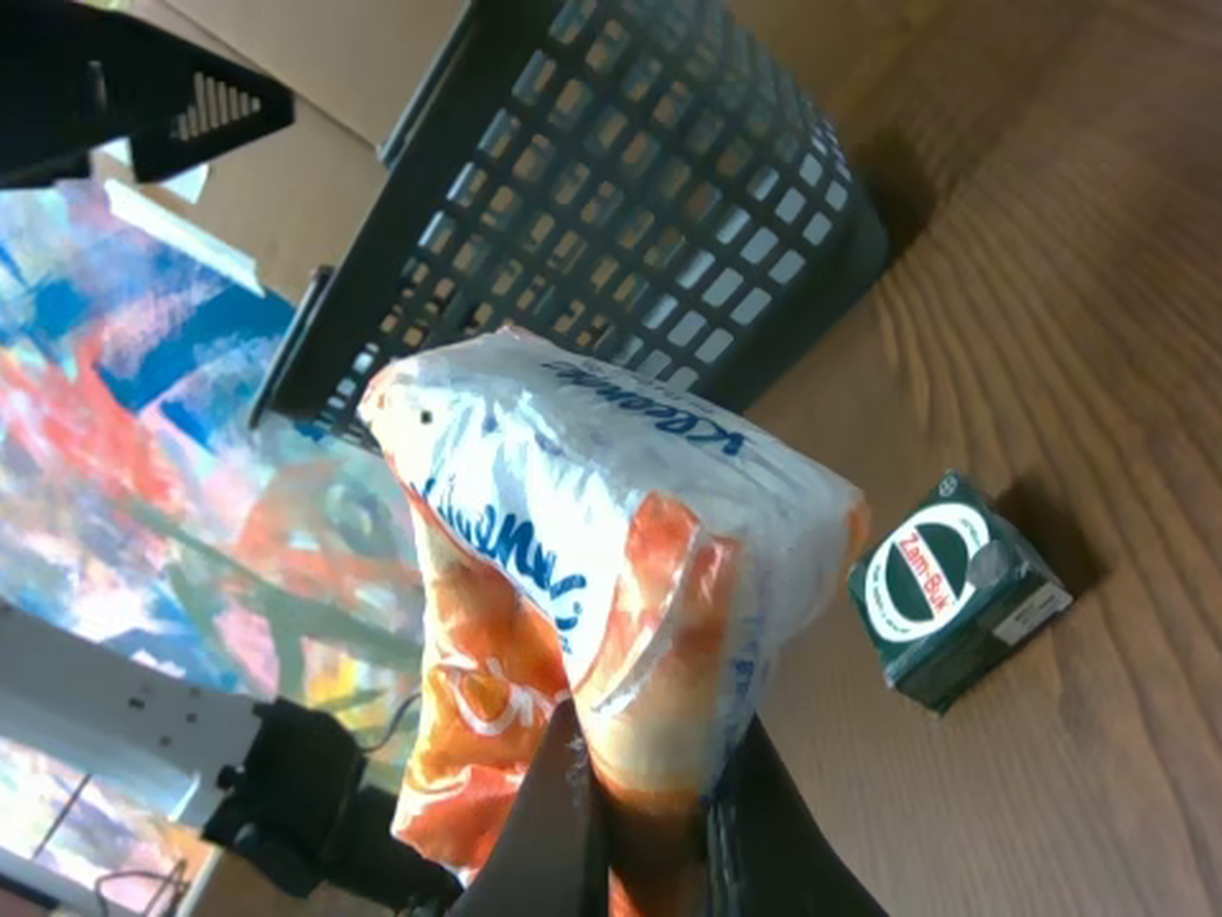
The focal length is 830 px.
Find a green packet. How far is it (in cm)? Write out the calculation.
Location: (958, 589)
Endpoints: (882, 659), (1016, 530)
Apparent size = √((1016 − 882)² + (659 − 530)²) = 186 px
True size ≈ 6.3 cm
Depth = focal length × true size / apparent size = 830 × 6.3 / 186 = 28.1 cm
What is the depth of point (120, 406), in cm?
105.8
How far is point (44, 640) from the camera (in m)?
0.460
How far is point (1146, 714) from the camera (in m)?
0.227
